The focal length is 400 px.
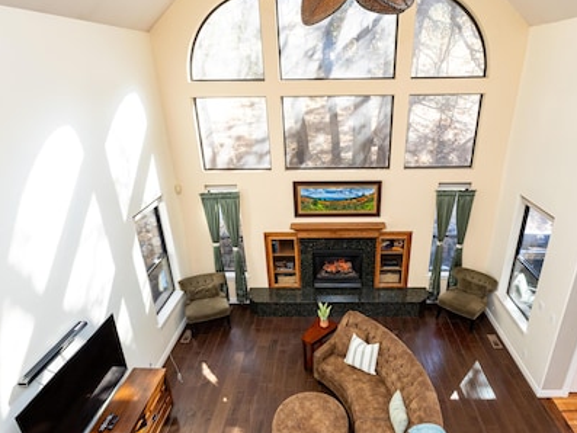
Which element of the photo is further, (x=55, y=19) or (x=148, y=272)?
(x=148, y=272)

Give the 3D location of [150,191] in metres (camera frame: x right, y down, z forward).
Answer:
(-1.99, -0.34, 6.12)

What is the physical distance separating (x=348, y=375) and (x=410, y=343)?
167 centimetres

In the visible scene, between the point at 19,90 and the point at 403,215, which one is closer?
the point at 19,90

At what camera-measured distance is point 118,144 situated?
5244mm

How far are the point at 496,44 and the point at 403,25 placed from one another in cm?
142

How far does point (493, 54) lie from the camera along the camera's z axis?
596 cm

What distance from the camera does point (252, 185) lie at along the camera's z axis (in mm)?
7011

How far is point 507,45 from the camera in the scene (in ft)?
19.4

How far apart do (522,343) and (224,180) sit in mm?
5403

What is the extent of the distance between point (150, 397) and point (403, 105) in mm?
5421

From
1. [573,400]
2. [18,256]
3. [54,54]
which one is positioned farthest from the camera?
[573,400]

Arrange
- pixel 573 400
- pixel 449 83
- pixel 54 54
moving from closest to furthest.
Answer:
pixel 54 54, pixel 573 400, pixel 449 83

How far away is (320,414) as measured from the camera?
14.7 feet

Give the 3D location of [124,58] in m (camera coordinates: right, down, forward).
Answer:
(-2.06, -1.98, 5.53)

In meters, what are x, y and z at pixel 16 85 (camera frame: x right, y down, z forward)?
(-2.21, -1.06, 3.63)

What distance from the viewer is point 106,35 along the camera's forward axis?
514 centimetres

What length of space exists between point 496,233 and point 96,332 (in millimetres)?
6246

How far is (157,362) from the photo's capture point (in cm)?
596

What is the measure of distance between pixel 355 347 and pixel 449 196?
3.14 metres

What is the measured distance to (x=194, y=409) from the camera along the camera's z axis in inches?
207

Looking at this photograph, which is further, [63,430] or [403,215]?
[403,215]

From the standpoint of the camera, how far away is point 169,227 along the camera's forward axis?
677 centimetres
